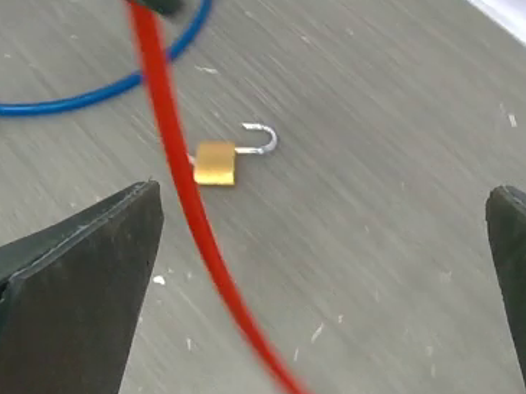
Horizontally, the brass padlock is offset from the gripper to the left.
